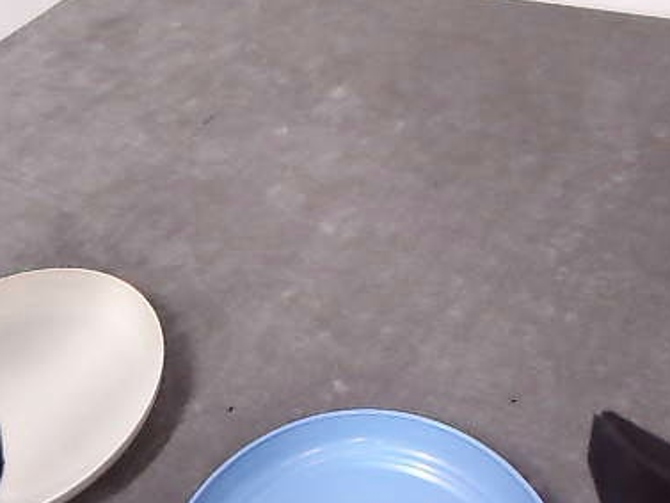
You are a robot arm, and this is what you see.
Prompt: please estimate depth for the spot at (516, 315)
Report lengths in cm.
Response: The spot at (516, 315) appears at a camera distance of 51.1 centimetres.

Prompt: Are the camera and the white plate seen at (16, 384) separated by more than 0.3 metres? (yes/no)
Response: Yes.

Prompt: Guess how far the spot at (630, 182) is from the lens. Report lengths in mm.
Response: In this image, the depth of the spot at (630, 182) is roughly 586 millimetres.

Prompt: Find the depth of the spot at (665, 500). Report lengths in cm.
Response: Seen from the camera, the spot at (665, 500) lies at a depth of 10.2 centimetres.

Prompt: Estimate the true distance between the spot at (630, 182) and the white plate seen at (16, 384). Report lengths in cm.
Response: As the crow flies, the spot at (630, 182) to the white plate seen at (16, 384) is 44.4 centimetres.

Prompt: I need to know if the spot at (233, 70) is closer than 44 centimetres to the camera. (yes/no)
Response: No.

